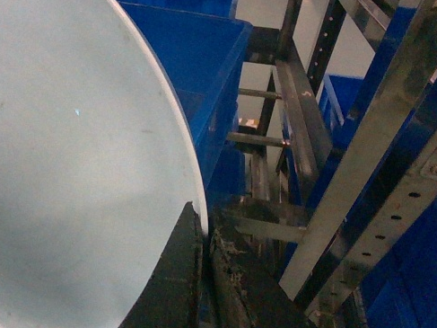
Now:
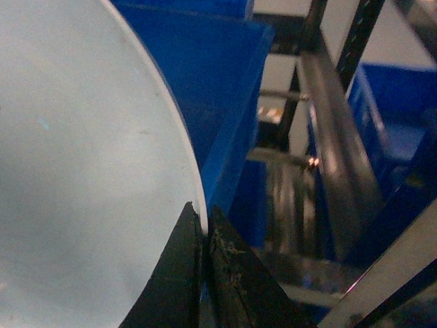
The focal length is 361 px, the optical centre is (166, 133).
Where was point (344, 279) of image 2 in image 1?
[307, 216]
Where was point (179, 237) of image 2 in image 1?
on the gripper
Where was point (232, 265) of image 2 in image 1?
on the gripper
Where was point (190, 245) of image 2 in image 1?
on the gripper
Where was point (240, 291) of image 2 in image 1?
on the gripper
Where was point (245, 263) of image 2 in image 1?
on the gripper
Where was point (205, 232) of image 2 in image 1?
on the gripper
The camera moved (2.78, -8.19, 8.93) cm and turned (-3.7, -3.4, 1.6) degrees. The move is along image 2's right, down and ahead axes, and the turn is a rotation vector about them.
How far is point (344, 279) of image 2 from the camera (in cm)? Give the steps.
Same point in image 1: (307, 216)
Lens distortion: small
Corrected for the turn = (307, 216) rotated by (3.7, 3.4, -1.6) degrees = (332, 189)
Shift in y = 189 − 279 = -90 px
Pixels from centre = 189 − 133 = 56 px
Depth = (focal length × move down − pixels from centre × move ahead) ÷ shift = (361 × (-8.19) − 56 × 8.93) ÷ (-90) = (-2956.59 − 500.08) ÷ (-90) = -3456.67 ÷ (-90) = 38.4 cm
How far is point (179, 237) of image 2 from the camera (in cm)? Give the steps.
Same point in image 1: it moves with the camera, so can't triangulate
Estimated depth ≈ 8.2 cm
